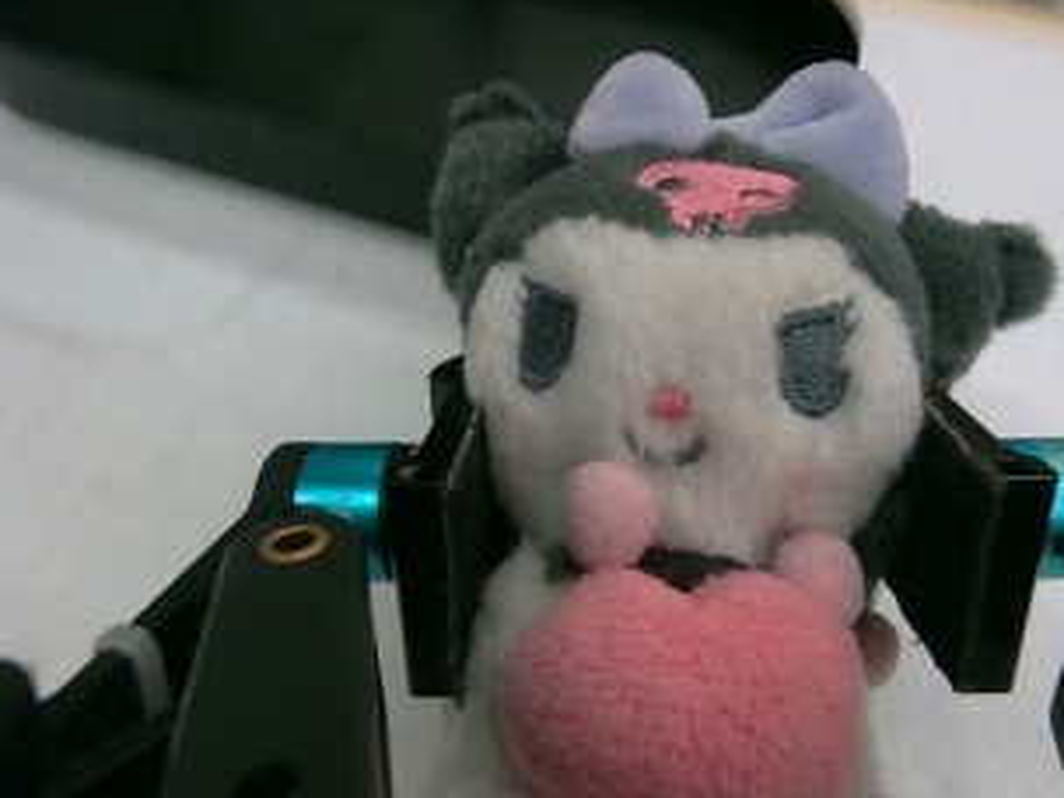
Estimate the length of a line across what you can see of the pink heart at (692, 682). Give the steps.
Actual size ≈ 2.6 cm
Edge pixels: (505, 682), (859, 682)
Apparent size = 859 - 505 = 354 px
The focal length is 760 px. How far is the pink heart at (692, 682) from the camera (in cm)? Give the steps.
Depth = focal length * actual size / apparent size = 760 * 2.6 / 354 = 5.6 cm
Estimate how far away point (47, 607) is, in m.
0.141
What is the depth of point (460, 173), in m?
0.094
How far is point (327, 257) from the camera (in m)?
0.199
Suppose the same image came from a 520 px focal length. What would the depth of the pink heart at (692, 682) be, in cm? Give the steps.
Depth = focal length * actual size / apparent size = 520 * 2.6 / 354 = 3.8 cm
